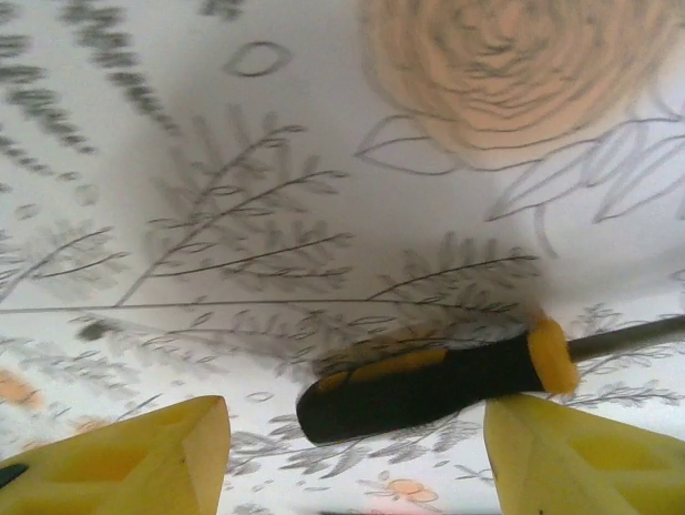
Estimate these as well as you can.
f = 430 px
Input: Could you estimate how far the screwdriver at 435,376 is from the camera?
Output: About 9.3 cm.
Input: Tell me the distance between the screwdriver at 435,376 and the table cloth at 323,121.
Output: About 5.8 cm.
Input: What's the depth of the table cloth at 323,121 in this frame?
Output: About 6.8 cm.
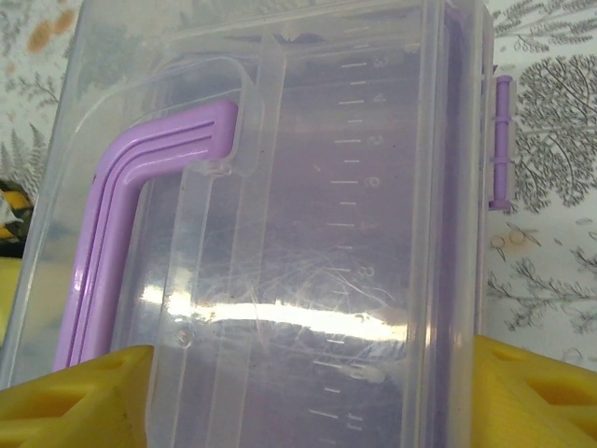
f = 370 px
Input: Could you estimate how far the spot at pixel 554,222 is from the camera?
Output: About 17.4 cm.
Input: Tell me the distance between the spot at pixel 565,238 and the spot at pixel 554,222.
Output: About 0.9 cm.
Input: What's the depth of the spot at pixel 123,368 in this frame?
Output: About 7.9 cm.
